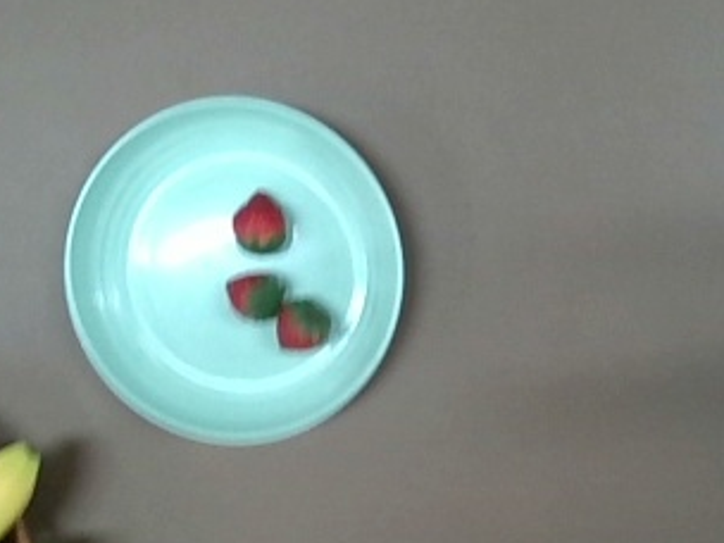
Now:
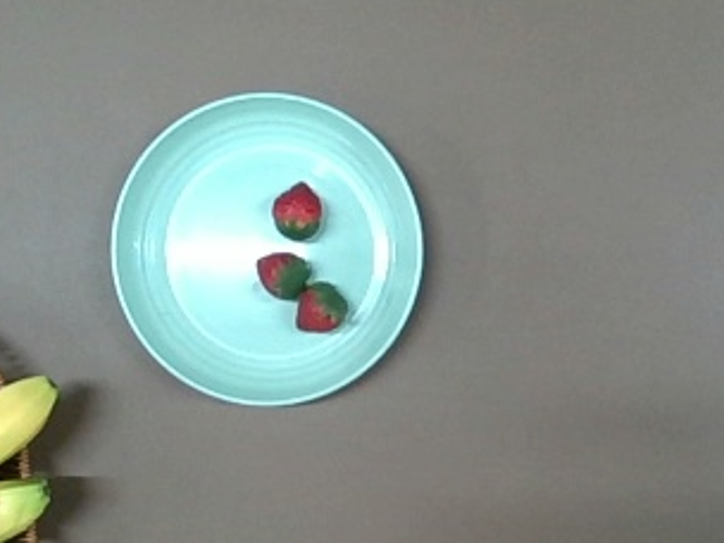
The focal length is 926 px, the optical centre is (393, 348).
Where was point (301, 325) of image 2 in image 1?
[283, 346]
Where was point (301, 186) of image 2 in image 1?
[259, 196]
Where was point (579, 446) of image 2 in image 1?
[605, 430]
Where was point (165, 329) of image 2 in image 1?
[141, 372]
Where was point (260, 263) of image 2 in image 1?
[229, 285]
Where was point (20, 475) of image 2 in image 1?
out of view
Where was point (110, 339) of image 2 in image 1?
[89, 388]
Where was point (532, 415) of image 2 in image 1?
[548, 404]
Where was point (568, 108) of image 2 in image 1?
[541, 59]
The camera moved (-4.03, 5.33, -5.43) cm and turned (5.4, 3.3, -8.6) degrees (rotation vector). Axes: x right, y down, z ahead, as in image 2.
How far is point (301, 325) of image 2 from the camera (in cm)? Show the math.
In image 1: (283, 346)
Lens distortion: small
With the camera's turn undone = (283, 346) rotated by (-5.4, -3.3, 8.6) degrees = (223, 413)
Shift in y = 413 - 325 = 88 px
Pixels from centre = 413 - 348 = 65 px
Depth = (focal length × move down - pixels from centre × move ahead) / shift = (926 × 5.33 - 65 × (-5.43)) / 88 = (4935.58 - (-352.95)) / 88 = 5288.53 / 88 = 60.1 cm
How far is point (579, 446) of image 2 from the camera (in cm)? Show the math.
In image 1: (605, 430)
Lens distortion: small
With the camera's turn undone = (605, 430) rotated by (-5.4, -3.3, 8.6) degrees = (531, 544)
Shift in y = 544 - 446 = 98 px
Pixels from centre = 544 - 348 = 196 px
Depth = (focal length × move down - pixels from centre × move ahead) / shift = (926 × 5.33 - 196 × (-5.43)) / 98 = (4935.58 - (-1064.28)) / 98 = 5999.86 / 98 = 61.2 cm
